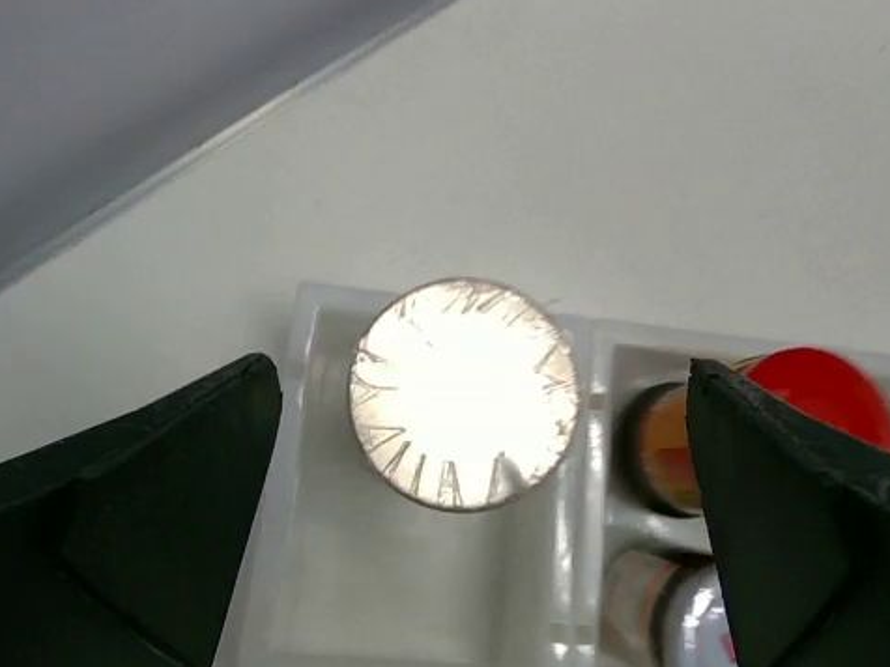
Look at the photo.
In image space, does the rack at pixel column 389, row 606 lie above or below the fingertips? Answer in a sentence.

In the photo, the rack at pixel column 389, row 606 is below the fingertips.

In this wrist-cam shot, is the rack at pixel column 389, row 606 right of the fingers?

No.

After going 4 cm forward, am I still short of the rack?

No.

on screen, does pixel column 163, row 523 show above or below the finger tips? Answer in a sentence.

In the image, pixel column 163, row 523 is below the finger tips.

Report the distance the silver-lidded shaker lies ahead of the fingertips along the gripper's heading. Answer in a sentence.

It's 2.7 cm.

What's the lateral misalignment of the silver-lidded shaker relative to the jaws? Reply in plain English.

0.6 cm to the left to line up with the silver-lidded shaker.

